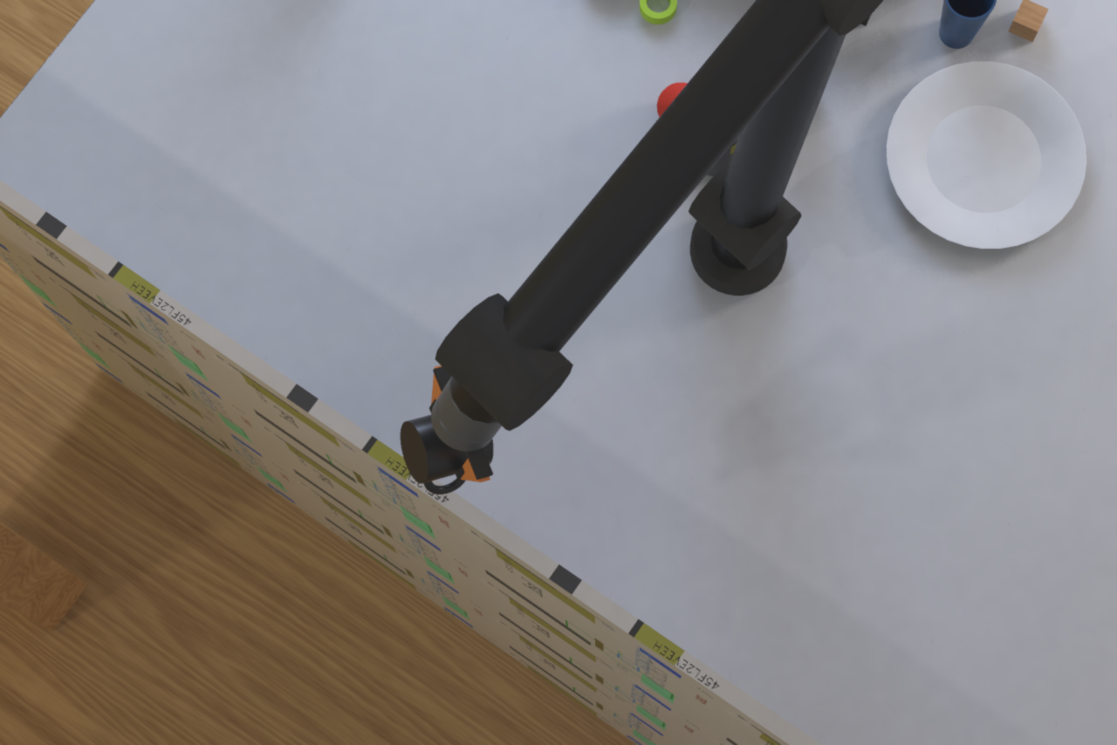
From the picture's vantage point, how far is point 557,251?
2.088 metres

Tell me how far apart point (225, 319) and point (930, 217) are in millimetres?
902

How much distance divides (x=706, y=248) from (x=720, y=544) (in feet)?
1.222

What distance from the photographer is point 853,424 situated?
2.686 metres

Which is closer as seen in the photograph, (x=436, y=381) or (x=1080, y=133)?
(x=436, y=381)

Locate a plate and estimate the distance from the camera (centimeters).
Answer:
(986, 154), 276.8 centimeters

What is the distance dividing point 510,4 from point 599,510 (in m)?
0.685

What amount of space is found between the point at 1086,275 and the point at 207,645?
1617mm

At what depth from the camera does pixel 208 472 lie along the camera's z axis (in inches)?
143.90

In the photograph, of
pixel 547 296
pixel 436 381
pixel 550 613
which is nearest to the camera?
pixel 547 296

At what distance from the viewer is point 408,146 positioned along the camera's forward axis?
2.790 metres

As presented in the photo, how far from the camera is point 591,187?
2771 mm

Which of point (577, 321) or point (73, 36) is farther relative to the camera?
point (73, 36)

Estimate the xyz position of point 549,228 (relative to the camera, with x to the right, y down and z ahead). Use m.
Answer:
(-0.012, -0.183, 2.758)

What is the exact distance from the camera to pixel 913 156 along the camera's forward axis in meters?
2.763

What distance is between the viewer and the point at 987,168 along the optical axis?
276.3 centimetres

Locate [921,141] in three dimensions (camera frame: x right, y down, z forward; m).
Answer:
(0.466, -0.296, 2.771)

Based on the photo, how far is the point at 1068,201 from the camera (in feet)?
8.966
